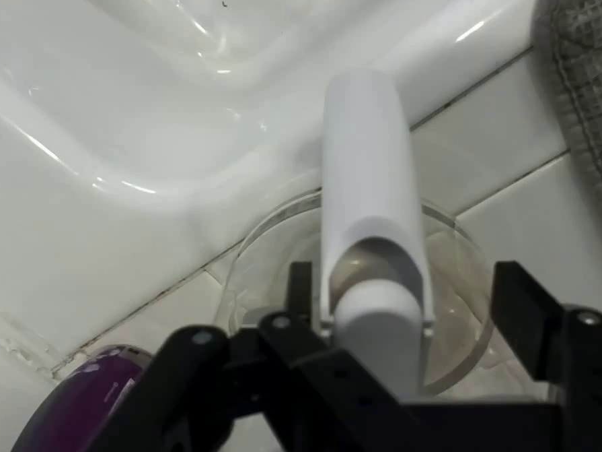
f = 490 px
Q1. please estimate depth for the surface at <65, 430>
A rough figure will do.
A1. 254 mm

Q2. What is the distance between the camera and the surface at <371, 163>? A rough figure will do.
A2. 161 mm

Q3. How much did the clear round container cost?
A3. I can't tell its price from the photo.

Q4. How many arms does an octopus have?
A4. An octopus has eight arms.

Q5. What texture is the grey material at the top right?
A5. Woven

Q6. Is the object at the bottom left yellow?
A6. No, it's purple.

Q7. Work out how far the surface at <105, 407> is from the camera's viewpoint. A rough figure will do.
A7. 276 mm

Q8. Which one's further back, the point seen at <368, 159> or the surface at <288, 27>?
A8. the surface at <288, 27>

